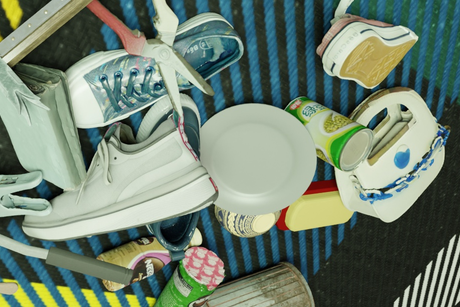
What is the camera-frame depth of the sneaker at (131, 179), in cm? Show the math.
Edges: (22, 229), (213, 181)
Actual size parallel to the image plane ~ 24.2 cm
Apparent size = sqrt((213 - 22)**2 + (229 - 181)**2) = 197 px
Focal length ~ 460 px
Distance from the camera = focal length * actual size / apparent size = 460 * 24.2 / 197 = 56.5 cm
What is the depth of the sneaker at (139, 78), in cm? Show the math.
Edges: (70, 100), (238, 36)
Actual size parallel to the image plane ~ 20.9 cm
Apparent size = sqrt((238 - 70)**2 + (100 - 36)**2) = 180 px
Distance from the camera = focal length * actual size / apparent size = 460 * 20.9 / 180 = 53.4 cm
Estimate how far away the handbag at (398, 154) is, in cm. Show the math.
Edges: (412, 89), (371, 216)
Actual size parallel to the image plane ~ 21.5 cm
Apparent size = sqrt((412 - 371)**2 + (216 - 89)**2) = 133 px
Distance from the camera = focal length * actual size / apparent size = 460 * 21.5 / 133 = 74.4 cm
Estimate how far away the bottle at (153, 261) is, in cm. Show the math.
Edges: (101, 280), (201, 237)
Actual size parallel to the image plane ~ 16.8 cm
Apparent size = sqrt((201 - 101)**2 + (280 - 237)**2) = 109 px
Distance from the camera = focal length * actual size / apparent size = 460 * 16.8 / 109 = 70.9 cm
